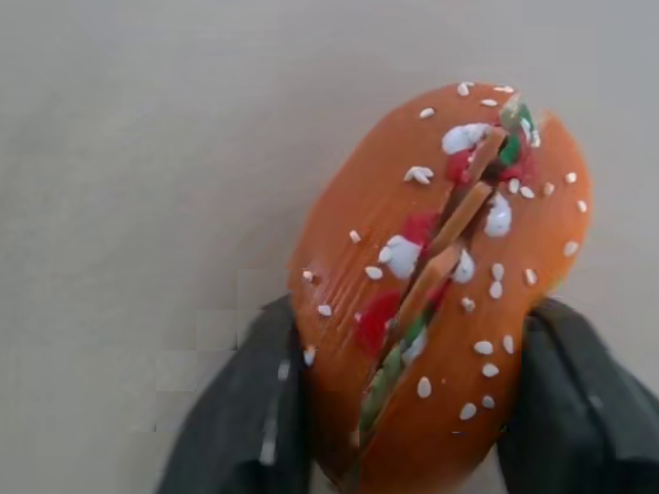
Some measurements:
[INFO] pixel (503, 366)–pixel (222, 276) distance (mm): 72
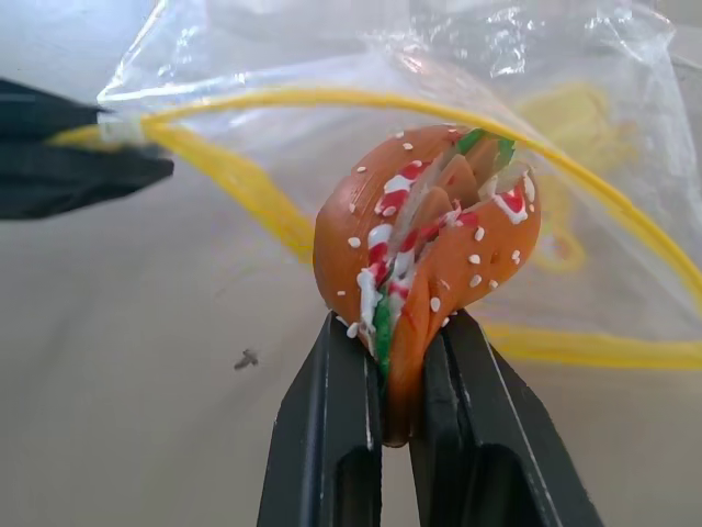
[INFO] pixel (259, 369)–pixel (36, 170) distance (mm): 92
